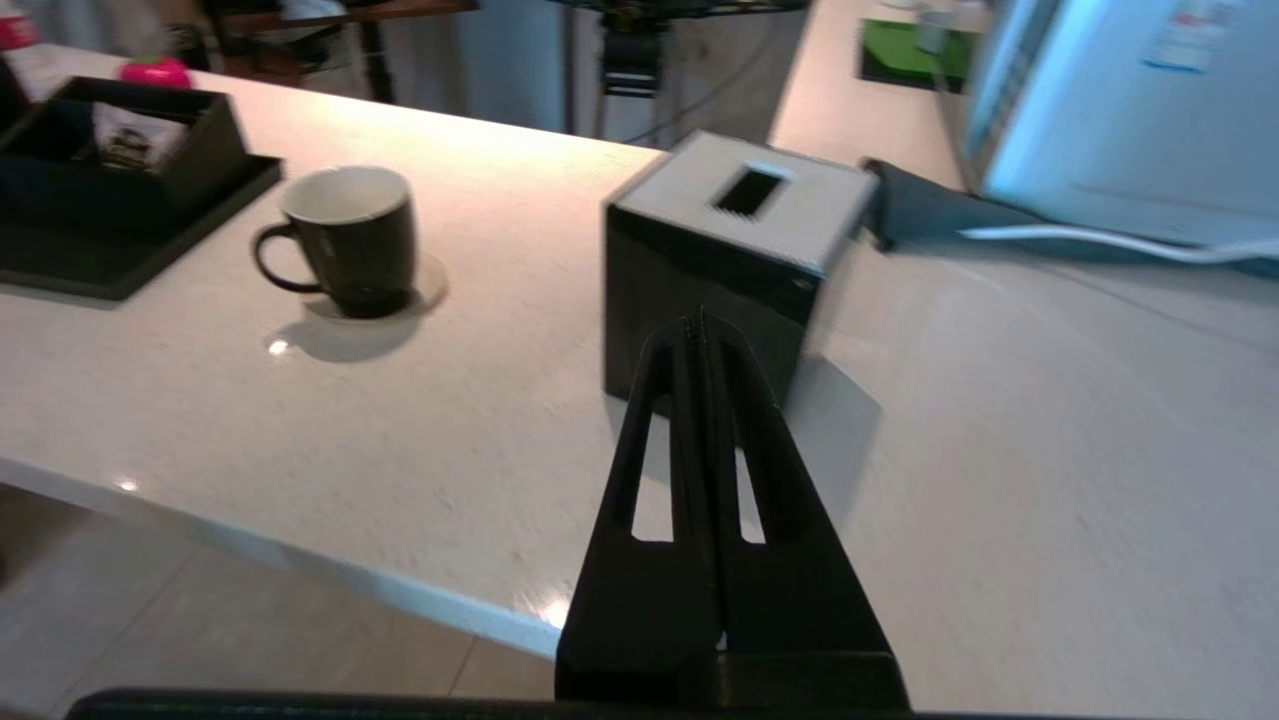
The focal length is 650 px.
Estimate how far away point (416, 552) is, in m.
0.36
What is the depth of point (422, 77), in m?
1.93
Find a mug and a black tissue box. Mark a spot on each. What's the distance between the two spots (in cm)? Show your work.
Mug: at (349, 239), depth ≈ 44.5 cm
Black tissue box: at (737, 239), depth ≈ 33.3 cm
Difference across the image ≈ 25.3 cm
Depth difference = 44.5 − 33.3 = 11.2 cm
Distance = √(difference across the image² + depth difference²) = √(25.3² + 11.2²) = 27.7 cm
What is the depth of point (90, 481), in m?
0.39
